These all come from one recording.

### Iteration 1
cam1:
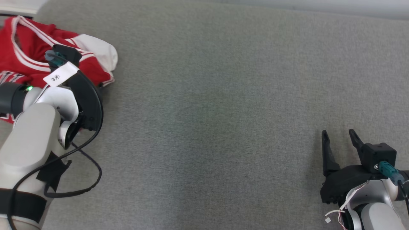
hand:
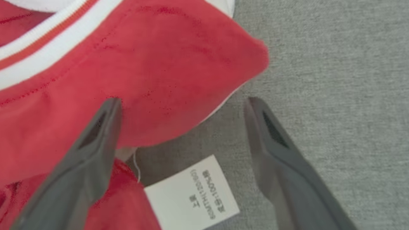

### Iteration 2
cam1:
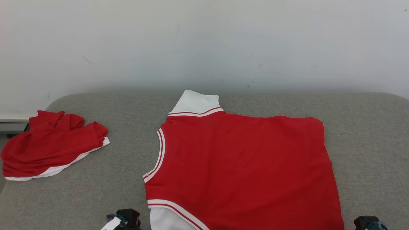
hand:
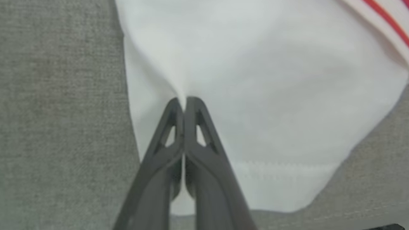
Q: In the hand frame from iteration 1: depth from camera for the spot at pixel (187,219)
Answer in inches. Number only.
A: 5.0
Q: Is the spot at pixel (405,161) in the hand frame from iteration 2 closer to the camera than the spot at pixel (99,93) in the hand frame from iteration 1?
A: No
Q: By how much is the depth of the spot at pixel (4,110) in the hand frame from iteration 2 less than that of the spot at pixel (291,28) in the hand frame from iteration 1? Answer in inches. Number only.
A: 2.4
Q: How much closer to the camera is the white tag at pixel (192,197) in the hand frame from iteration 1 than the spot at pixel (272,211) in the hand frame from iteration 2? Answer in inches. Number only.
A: 0.9
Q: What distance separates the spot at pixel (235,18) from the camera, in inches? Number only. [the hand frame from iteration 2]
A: 4.0
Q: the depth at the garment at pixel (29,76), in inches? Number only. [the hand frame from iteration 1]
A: 4.1
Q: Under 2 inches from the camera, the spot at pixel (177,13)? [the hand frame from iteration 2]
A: No
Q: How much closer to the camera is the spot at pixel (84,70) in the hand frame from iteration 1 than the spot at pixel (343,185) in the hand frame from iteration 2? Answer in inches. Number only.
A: 1.8
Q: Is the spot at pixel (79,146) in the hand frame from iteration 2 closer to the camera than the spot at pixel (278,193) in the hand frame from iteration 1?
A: No
